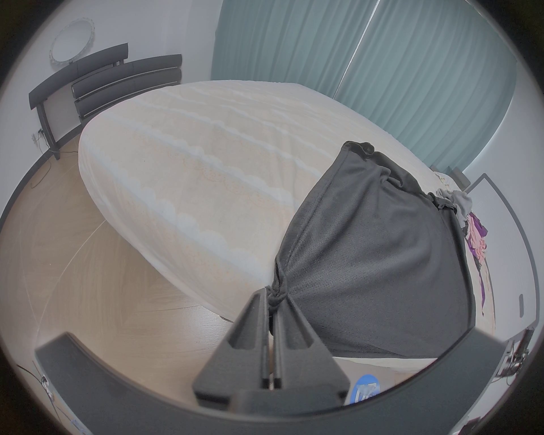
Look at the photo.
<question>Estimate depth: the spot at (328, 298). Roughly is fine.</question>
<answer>10 centimeters.</answer>
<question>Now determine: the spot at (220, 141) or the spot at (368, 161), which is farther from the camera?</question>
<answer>The spot at (368, 161).</answer>
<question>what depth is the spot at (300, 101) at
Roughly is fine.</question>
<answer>44 centimeters.</answer>
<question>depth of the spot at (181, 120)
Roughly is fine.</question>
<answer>19 centimeters.</answer>
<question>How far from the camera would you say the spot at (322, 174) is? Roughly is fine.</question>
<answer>19 centimeters.</answer>
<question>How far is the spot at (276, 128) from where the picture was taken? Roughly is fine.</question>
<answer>24 centimeters.</answer>
